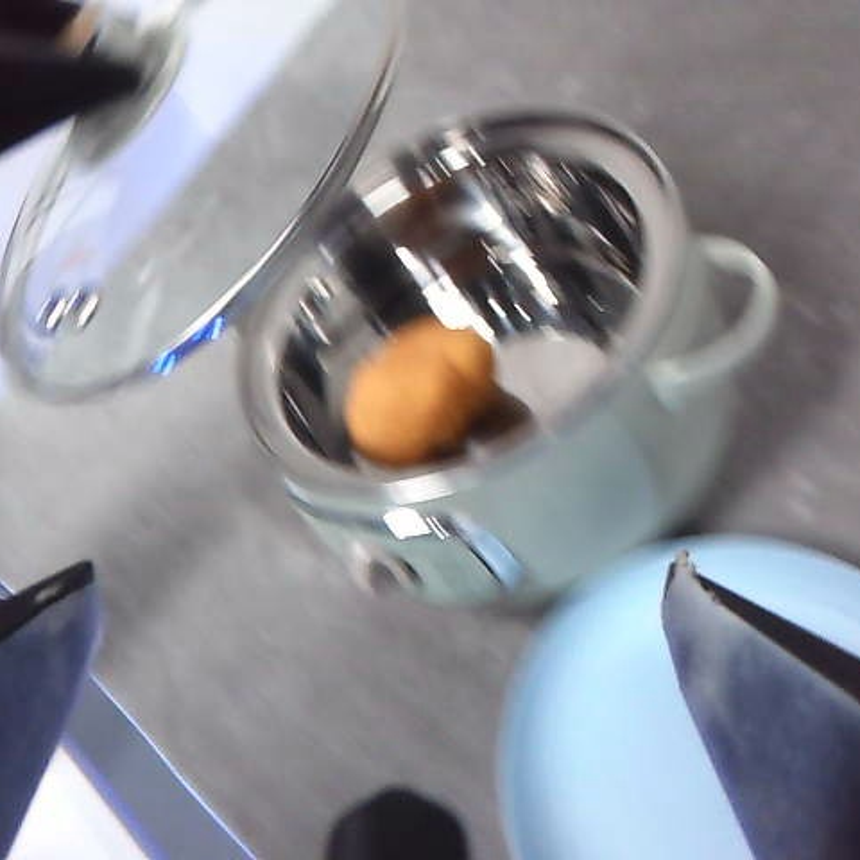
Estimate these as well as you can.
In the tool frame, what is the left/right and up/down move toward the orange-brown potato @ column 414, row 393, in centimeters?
right: 1.6 / down: 6.2
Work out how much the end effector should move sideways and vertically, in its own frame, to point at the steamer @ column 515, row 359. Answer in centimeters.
right: 8.2 / down: 7.0
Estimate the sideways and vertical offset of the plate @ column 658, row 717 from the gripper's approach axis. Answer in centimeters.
right: 12.5 / down: 18.5
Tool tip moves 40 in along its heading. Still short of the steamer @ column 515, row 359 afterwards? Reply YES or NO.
NO
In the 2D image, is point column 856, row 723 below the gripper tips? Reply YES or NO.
YES
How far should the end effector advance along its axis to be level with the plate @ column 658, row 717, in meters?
0.182
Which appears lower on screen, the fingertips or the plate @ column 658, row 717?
the plate @ column 658, row 717
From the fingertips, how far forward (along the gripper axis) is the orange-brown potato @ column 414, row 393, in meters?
0.279
